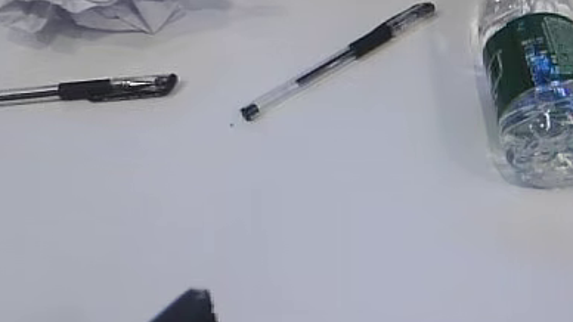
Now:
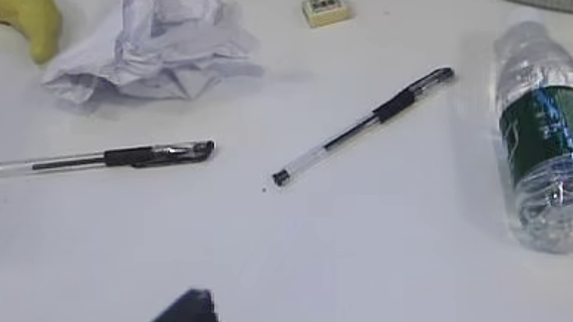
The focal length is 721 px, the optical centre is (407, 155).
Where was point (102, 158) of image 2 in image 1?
[56, 91]
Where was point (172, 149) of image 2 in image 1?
[131, 83]
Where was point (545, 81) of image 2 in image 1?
[532, 9]
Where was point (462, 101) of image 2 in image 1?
[443, 37]
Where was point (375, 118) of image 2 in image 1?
[351, 53]
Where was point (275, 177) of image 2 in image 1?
[243, 112]
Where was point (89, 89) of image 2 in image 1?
[42, 19]
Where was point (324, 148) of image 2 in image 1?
[296, 82]
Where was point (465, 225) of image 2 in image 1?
[446, 161]
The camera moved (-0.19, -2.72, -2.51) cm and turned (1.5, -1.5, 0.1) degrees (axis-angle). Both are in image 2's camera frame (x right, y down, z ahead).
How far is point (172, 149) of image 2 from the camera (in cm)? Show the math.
In image 1: (131, 83)
Lens distortion: small
With the camera's turn undone = (131, 83) rotated by (-1.5, 1.5, -0.1) degrees = (153, 103)
Disparity in y = 103 - 149 = -46 px
Pixels from centre = 103 - 155 = -52 px
Depth = (focal length × move down - pixels from centre × move ahead) / disparity = (721 × (-2.72) - (-52) × (-2.51)) / (-46) = (-1961.12 - 130.52) / (-46) = -2091.64 / (-46) = 45.5 cm
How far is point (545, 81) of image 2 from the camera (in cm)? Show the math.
In image 1: (532, 9)
Lens distortion: small
With the camera's turn undone = (532, 9) rotated by (-1.5, 1.5, -0.1) degrees = (551, 28)
Disparity in y = 28 - 81 = -53 px
Pixels from centre = 28 - 155 = -127 px
Depth = (focal length × move down - pixels from centre × move ahead) / disparity = (721 × (-2.72) - (-127) × (-2.51)) / (-53) = (-1961.12 - 318.77) / (-53) = -2279.89 / (-53) = 43.0 cm
